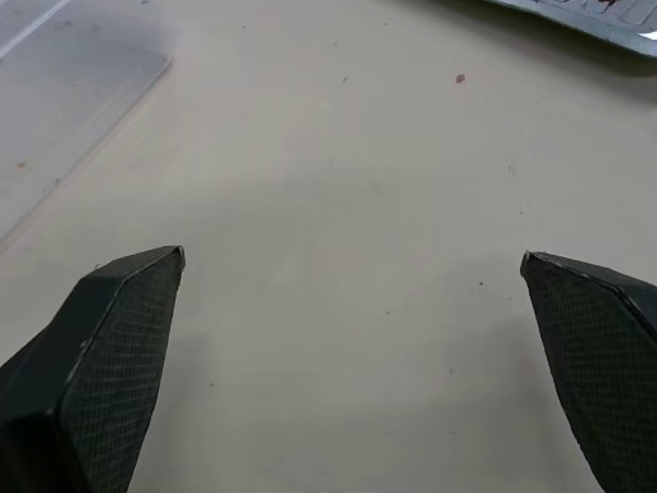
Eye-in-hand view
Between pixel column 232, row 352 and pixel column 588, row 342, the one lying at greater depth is pixel column 232, row 352.
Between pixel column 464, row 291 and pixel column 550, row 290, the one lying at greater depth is pixel column 464, row 291.
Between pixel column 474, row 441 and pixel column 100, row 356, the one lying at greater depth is pixel column 474, row 441.
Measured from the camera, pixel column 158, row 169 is 15.3 cm away.
